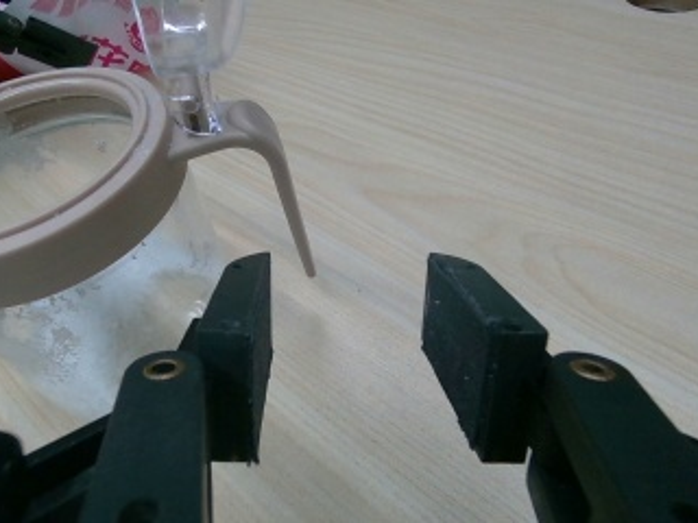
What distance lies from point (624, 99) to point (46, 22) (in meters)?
0.336

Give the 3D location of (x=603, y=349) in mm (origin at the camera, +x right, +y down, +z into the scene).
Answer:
(88, 31, 173)

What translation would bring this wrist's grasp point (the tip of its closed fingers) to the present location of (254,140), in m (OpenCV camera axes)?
(-0.024, -0.037, 0.007)

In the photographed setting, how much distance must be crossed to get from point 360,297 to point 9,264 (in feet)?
0.410

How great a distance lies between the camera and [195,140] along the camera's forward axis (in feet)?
0.380

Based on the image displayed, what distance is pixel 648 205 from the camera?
21.6cm

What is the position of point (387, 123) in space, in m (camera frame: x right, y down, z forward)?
(0.021, -0.077, 0.267)

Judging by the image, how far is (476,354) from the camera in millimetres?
78

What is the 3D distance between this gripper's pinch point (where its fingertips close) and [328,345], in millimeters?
70

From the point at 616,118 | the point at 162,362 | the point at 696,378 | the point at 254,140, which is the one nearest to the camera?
the point at 162,362

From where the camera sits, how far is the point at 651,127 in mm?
252

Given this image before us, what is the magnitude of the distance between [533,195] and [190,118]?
0.165 meters

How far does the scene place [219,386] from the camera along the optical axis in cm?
7.2

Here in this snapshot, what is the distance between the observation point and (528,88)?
0.920ft

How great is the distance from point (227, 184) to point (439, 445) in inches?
6.31

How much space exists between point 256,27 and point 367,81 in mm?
123

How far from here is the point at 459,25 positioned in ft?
1.107

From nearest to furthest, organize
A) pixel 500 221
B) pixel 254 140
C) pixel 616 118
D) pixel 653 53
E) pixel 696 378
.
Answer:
1. pixel 254 140
2. pixel 696 378
3. pixel 500 221
4. pixel 616 118
5. pixel 653 53

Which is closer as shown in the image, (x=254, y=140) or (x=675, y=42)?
(x=254, y=140)

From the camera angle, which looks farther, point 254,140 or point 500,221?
point 500,221

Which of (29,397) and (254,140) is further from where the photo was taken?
(29,397)

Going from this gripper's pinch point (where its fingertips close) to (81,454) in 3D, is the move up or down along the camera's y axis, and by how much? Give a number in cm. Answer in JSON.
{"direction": "down", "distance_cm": 2.1}

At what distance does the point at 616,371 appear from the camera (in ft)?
0.235

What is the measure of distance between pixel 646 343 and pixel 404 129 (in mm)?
153

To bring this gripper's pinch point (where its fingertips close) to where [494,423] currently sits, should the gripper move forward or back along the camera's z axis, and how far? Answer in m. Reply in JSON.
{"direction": "back", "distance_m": 0.035}

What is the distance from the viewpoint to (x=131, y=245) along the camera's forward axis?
0.109m

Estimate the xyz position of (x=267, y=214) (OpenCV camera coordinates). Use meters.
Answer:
(-0.039, -0.022, 0.224)
